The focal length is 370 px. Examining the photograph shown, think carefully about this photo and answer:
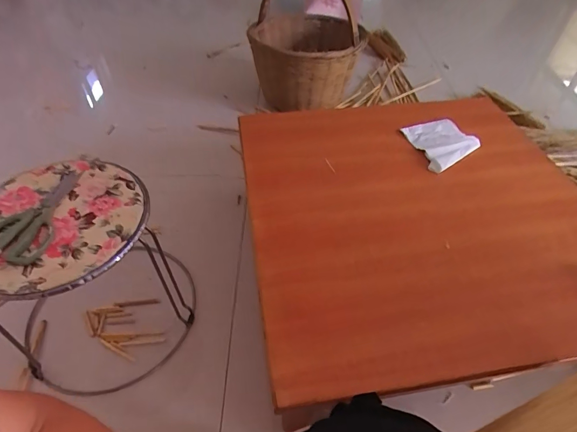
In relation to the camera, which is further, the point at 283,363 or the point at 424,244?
the point at 424,244

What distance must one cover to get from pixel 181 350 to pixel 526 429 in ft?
2.062

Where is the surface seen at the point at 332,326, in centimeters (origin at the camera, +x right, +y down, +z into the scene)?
(6.7, 16.7, 55.4)

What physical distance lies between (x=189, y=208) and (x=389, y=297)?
72.3 centimetres

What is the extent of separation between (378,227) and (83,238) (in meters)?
0.497

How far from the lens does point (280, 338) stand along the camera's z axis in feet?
1.755

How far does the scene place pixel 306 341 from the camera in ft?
1.758

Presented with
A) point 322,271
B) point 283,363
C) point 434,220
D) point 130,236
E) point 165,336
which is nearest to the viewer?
point 283,363

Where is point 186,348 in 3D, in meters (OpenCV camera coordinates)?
(-0.223, 0.288, 0.803)

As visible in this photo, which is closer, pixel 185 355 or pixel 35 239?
pixel 35 239

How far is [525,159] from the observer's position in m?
0.842

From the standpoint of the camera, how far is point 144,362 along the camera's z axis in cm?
75.6

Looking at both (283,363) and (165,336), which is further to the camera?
(165,336)

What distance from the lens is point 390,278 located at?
0.616 meters

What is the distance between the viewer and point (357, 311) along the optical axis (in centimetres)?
56.9

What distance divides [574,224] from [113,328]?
37.73 inches

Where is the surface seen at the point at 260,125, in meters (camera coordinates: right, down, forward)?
(-0.066, -0.212, 0.861)

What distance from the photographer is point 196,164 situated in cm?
143.6

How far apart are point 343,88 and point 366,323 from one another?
100.6 cm

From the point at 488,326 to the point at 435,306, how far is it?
0.078 meters

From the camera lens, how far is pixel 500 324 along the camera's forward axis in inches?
21.87

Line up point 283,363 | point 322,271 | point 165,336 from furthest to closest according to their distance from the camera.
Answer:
point 165,336 → point 322,271 → point 283,363

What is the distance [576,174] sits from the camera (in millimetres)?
1141
